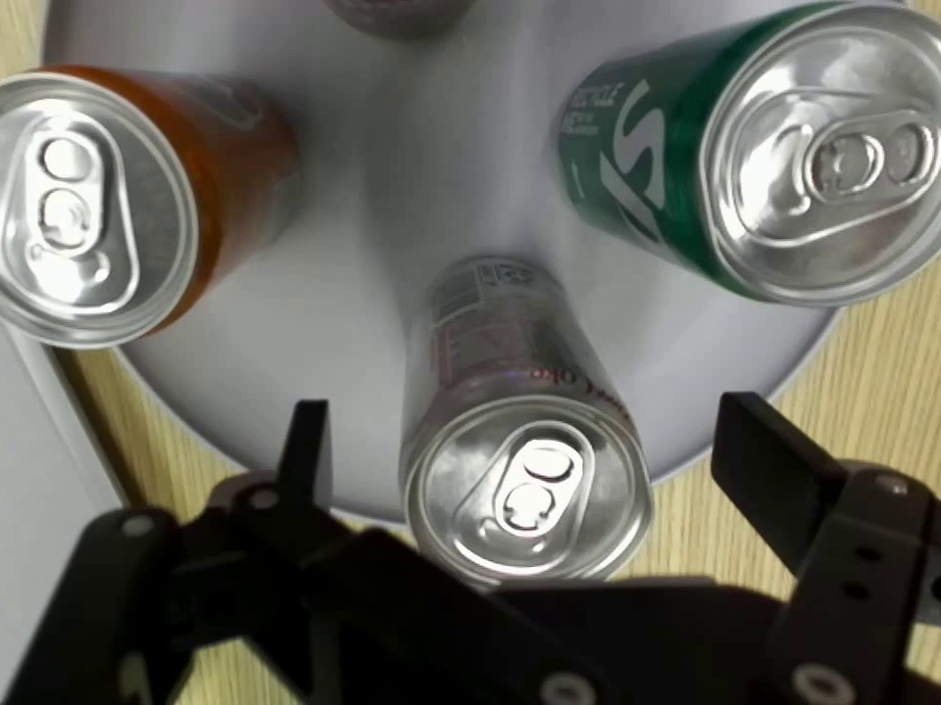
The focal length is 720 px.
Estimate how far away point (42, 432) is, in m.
0.273
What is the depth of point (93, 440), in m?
0.259
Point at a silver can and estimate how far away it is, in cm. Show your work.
Pixel: (523, 473)
Endpoints: (404, 426), (627, 411)
Size in pixels = √((627 − 404)² + (426 − 411)²) = 224 px
Physical size ≈ 4.9 cm
Depth = focal length × physical size ÷ size in pixels = 720 × 4.9 ÷ 224 = 15.8 cm
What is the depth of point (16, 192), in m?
0.140
